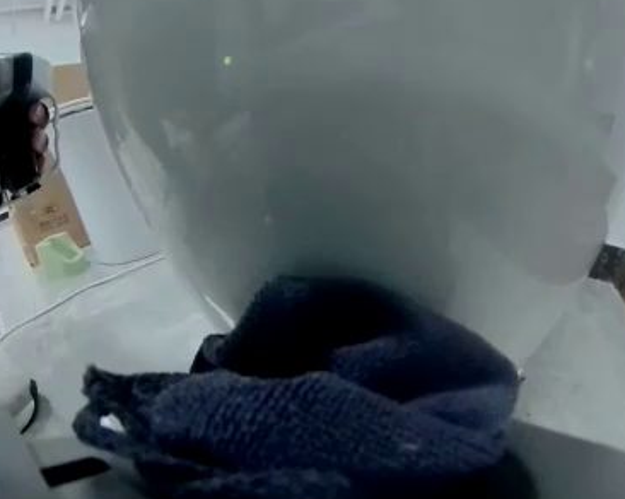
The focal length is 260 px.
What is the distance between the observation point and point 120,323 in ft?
1.405

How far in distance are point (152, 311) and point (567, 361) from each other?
2.324 ft

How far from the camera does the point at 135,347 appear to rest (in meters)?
0.376

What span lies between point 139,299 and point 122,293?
6.9 cm

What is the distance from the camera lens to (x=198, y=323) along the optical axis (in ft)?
1.389

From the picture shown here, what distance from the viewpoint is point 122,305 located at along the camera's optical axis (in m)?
0.481

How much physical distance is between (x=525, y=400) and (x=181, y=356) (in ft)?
1.553

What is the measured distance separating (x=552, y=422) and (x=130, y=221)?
36.44 inches

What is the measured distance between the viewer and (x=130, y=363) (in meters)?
0.348

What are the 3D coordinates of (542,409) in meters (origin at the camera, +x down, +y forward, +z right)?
(0.188, 0.195, 0.264)

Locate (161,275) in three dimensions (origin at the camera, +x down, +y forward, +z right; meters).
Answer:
(0.059, 0.593, -0.366)

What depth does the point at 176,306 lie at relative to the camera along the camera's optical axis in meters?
0.473

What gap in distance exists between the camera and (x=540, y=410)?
0.636ft

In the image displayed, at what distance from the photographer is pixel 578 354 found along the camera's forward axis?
0.247 metres

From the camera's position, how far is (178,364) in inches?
13.57

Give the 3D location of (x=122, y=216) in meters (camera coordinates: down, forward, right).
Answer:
(-0.092, 0.621, -0.501)
